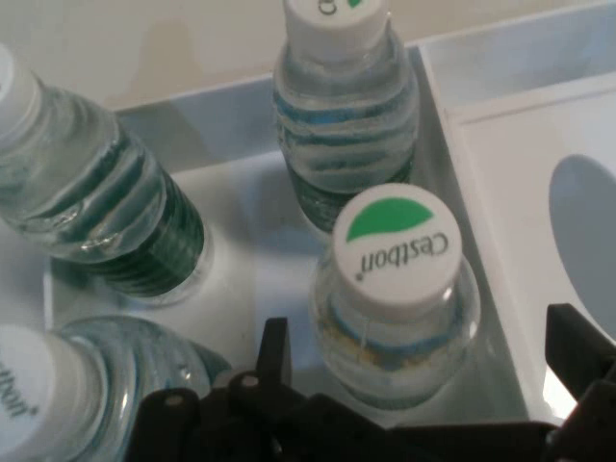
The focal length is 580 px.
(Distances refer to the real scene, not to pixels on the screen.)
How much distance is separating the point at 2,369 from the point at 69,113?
0.098m

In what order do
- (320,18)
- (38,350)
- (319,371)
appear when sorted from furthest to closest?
1. (319,371)
2. (320,18)
3. (38,350)

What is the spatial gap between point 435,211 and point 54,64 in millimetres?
355

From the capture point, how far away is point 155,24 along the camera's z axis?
1.357 ft

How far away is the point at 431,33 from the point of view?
1.293ft

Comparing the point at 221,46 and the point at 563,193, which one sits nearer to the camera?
the point at 563,193

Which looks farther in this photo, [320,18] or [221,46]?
[221,46]

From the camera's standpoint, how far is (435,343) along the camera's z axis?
17.4cm

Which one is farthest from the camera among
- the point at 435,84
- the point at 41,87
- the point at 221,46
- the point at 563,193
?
the point at 221,46

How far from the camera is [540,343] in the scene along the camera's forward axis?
0.794 feet

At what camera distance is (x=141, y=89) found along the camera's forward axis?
0.396m

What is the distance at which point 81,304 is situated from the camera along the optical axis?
11.48 inches

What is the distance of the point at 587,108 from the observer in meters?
0.276

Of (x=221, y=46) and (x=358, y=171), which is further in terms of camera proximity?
(x=221, y=46)

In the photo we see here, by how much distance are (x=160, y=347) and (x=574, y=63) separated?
10.97 inches

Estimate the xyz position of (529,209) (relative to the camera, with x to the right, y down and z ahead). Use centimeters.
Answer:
(9.9, -0.9, 26.2)

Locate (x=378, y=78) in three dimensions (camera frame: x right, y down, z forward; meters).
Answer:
(0.024, -0.052, 0.199)

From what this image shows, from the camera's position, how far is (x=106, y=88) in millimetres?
398

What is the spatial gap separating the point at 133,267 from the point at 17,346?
0.123 m

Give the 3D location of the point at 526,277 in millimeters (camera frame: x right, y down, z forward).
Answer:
(94, 21, 252)

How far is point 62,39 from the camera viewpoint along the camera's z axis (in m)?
0.415

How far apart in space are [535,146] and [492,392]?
0.397ft

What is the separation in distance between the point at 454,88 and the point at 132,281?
8.16 inches
